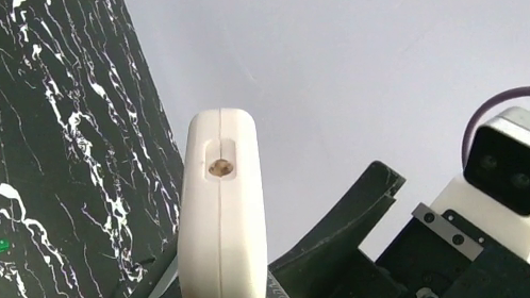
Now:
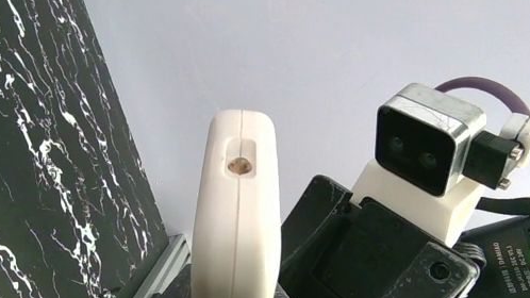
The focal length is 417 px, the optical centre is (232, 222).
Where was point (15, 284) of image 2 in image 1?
[46, 258]
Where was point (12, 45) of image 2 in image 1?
[38, 13]
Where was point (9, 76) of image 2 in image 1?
[36, 46]
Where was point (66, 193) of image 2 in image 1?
[96, 166]
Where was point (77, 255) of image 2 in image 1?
[108, 229]
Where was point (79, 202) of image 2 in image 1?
[109, 176]
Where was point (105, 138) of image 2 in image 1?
[136, 110]
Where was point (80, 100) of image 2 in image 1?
[109, 71]
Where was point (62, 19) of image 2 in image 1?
out of view
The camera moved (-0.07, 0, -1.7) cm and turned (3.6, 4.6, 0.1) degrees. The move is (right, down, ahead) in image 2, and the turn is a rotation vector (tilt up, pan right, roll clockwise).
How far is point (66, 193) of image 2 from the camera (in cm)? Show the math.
Same point in image 1: (96, 166)
Lens distortion: small
Corrected for the turn = (96, 166) rotated by (-3.6, -4.6, -0.1) degrees = (59, 191)
Shift in x = 59 − 66 = -7 px, too small to triangulate
Depth by eye ≈ 49.3 cm
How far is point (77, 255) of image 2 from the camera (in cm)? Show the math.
Same point in image 1: (108, 229)
Lens distortion: small
Corrected for the turn = (108, 229) rotated by (-3.6, -4.6, -0.1) degrees = (70, 256)
Shift in x = 70 − 77 = -7 px, too small to triangulate
Depth by eye ≈ 48.4 cm
